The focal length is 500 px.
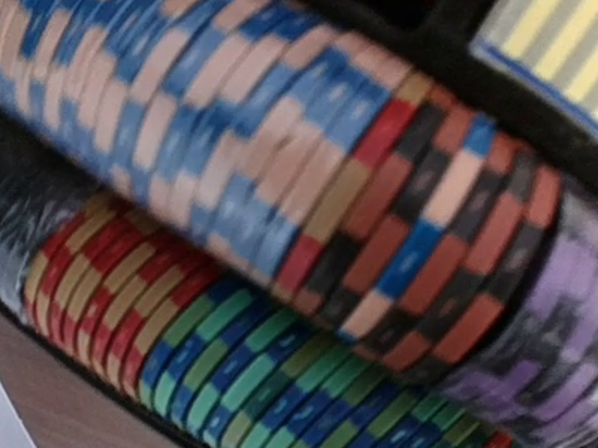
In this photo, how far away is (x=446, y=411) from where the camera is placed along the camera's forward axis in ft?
0.25

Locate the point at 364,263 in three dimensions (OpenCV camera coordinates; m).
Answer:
(0.008, 0.005, 0.058)

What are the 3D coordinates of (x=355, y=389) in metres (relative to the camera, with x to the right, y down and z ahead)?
(0.009, 0.027, 0.079)

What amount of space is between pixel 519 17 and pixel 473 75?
11mm

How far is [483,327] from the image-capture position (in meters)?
0.06

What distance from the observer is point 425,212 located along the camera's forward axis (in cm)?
5.5

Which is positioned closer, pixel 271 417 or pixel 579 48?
pixel 579 48

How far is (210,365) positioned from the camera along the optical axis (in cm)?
8.0

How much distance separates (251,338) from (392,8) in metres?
0.06

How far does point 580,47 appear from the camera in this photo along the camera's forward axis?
0.183 feet

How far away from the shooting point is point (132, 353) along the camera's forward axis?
83mm

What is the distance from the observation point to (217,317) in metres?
0.08

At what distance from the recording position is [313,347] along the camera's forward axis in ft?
0.26

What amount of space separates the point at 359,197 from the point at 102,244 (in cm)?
4.9

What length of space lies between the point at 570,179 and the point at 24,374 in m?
0.21

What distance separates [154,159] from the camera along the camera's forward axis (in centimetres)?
6.1

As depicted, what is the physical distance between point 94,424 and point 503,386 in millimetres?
174

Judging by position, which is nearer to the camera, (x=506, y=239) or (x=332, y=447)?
(x=506, y=239)

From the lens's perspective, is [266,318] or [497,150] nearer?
[497,150]

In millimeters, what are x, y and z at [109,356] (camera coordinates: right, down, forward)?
(-34, 23, 84)
